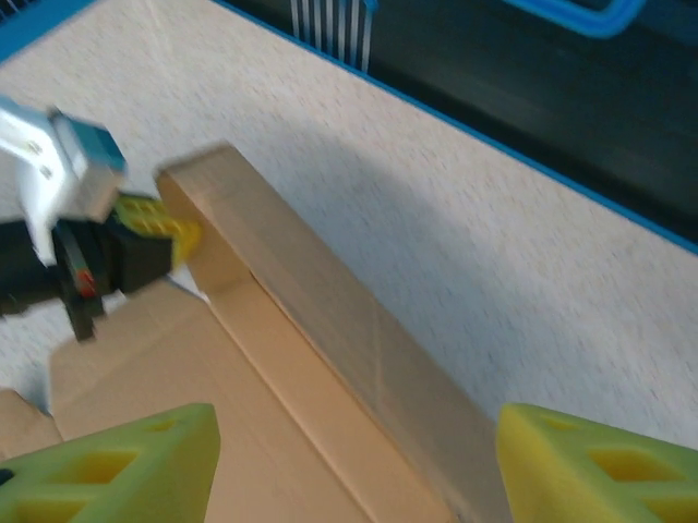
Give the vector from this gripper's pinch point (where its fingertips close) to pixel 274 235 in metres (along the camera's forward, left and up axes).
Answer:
(0.149, 0.044, 0.052)

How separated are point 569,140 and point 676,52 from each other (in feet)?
0.399

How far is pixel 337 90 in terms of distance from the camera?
51.9 cm

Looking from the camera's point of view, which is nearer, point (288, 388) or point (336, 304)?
point (336, 304)

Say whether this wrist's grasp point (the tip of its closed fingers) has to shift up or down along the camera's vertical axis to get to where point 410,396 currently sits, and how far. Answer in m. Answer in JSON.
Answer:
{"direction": "down", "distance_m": 0.030}

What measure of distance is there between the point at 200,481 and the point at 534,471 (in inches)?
2.52

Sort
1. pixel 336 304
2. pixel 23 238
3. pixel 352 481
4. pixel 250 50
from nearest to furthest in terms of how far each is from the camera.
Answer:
pixel 336 304 → pixel 23 238 → pixel 352 481 → pixel 250 50

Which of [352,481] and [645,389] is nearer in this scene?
[352,481]

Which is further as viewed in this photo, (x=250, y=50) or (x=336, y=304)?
(x=250, y=50)

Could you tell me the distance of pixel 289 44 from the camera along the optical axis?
55.3cm

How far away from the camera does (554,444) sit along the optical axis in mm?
70

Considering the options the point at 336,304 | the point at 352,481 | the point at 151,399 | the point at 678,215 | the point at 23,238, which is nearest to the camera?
the point at 336,304

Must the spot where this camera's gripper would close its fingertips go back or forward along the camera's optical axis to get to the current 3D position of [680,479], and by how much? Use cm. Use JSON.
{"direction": "back", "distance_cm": 3.2}

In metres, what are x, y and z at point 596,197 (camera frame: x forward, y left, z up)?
(0.461, -0.267, 0.074)

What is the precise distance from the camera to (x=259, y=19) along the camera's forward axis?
58.0 centimetres

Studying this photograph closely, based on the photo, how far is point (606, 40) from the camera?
35.6cm

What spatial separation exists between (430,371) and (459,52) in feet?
1.201

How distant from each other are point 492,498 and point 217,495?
22.8 cm

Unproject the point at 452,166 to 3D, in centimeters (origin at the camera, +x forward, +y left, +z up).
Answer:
(47.5, -11.3, 11.1)

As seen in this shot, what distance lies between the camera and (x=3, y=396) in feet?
1.170

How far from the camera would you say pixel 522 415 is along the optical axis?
81mm

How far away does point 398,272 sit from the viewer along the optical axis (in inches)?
16.55

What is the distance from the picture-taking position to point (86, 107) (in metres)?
0.503

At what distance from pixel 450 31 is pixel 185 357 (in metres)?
0.412

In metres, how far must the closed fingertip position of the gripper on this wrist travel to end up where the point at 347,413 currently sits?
0.285

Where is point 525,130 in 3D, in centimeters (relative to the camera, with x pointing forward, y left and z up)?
(47.1, -19.4, 15.1)

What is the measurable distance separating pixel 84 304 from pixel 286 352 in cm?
17.5
